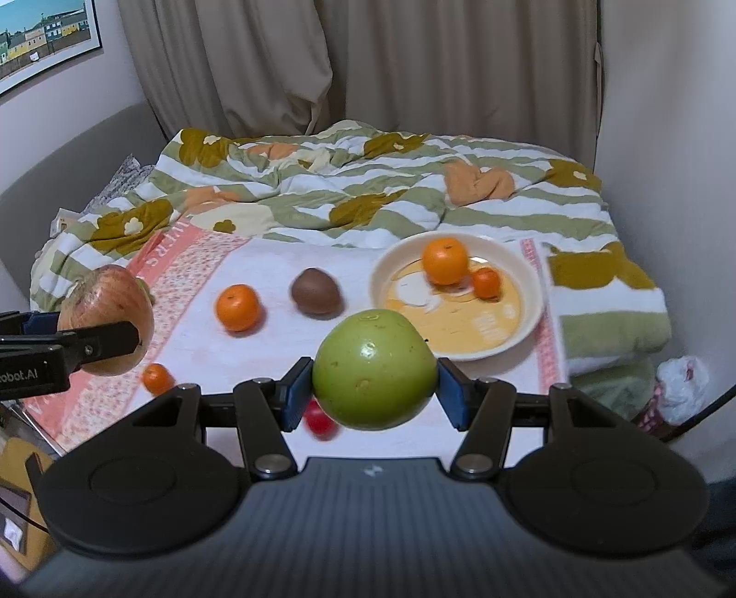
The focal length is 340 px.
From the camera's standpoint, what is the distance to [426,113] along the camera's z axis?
1.376m

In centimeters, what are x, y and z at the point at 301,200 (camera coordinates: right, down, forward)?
(-21.1, -24.6, 99.2)

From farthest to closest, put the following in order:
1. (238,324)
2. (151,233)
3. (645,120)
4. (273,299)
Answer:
1. (151,233)
2. (645,120)
3. (273,299)
4. (238,324)

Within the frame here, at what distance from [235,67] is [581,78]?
148.6 cm

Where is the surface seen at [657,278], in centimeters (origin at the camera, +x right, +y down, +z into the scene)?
(80.8, -1.0, 72.2)

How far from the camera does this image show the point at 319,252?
19.98 inches

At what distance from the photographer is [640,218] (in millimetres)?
815

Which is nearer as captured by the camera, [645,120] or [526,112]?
[645,120]

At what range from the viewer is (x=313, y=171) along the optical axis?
1.149m

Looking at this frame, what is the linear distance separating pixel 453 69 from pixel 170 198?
120.3 centimetres

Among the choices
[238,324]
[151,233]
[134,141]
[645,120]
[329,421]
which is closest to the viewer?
[329,421]

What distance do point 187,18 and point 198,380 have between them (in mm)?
1667

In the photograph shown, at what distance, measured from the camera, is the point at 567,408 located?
73 mm

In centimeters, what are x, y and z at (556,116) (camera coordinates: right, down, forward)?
(80.4, -72.3, 120.6)

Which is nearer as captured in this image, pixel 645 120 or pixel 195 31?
pixel 645 120

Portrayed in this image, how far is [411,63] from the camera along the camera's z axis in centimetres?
122.1

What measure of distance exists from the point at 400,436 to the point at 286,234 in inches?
27.12

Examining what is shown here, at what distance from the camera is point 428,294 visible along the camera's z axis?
406mm

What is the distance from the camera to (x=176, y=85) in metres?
1.328

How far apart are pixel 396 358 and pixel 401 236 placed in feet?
2.153

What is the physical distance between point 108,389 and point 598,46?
1.657 metres

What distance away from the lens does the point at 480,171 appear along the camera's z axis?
991mm

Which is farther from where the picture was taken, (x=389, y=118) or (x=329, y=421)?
(x=389, y=118)
